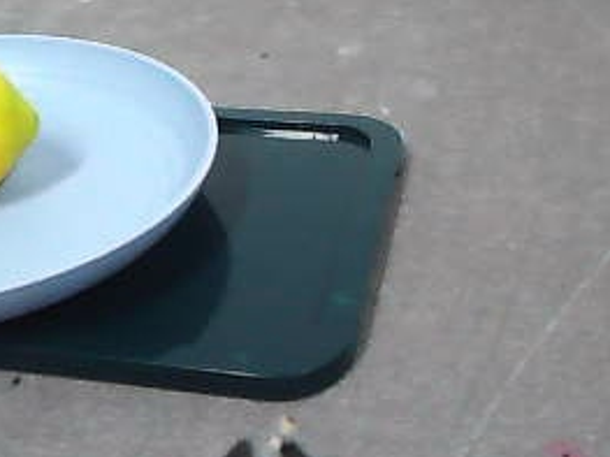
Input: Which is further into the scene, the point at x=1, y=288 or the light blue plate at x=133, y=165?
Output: The light blue plate at x=133, y=165.
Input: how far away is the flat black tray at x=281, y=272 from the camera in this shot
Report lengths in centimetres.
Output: 34.3 cm.
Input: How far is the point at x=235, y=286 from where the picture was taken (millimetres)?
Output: 337 mm.
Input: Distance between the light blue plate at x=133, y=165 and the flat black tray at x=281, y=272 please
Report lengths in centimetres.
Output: 8.0 cm.
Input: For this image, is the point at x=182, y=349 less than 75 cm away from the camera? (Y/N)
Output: Y.
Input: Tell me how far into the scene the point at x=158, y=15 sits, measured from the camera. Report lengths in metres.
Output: 0.538 m.
